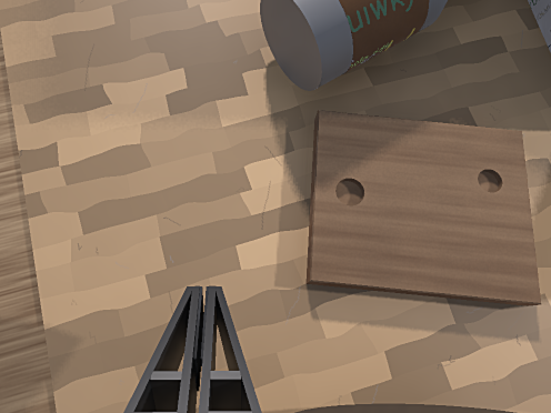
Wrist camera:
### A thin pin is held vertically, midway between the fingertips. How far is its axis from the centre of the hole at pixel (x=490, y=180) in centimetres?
~12.3 cm

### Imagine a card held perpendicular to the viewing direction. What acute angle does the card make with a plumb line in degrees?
~73°

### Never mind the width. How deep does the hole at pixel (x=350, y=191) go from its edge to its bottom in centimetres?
~0.4 cm

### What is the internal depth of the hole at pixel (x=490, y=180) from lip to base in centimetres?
~0.3 cm

